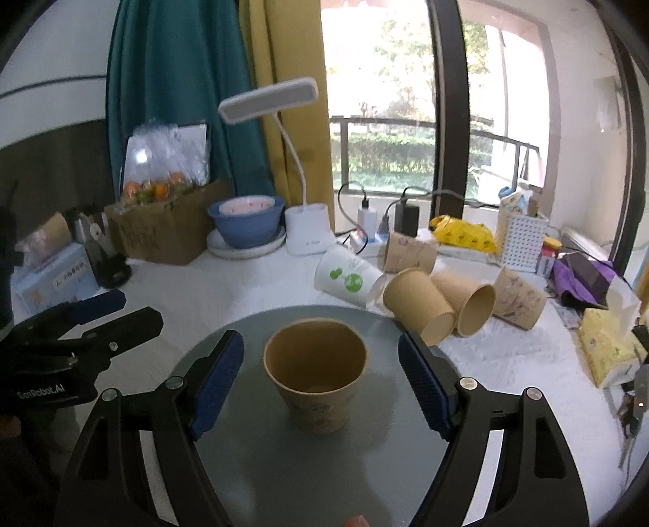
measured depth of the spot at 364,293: 31.9 cm.
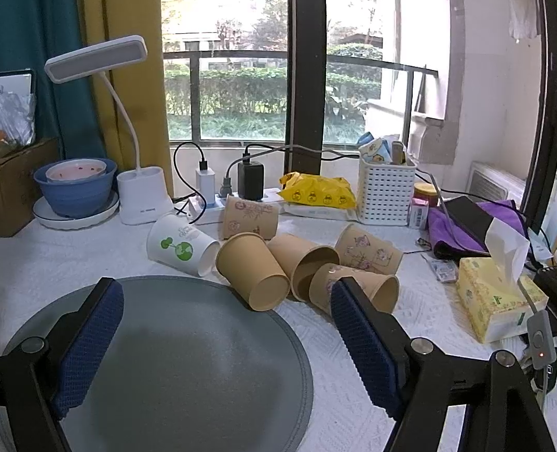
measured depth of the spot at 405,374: 7.4 cm.
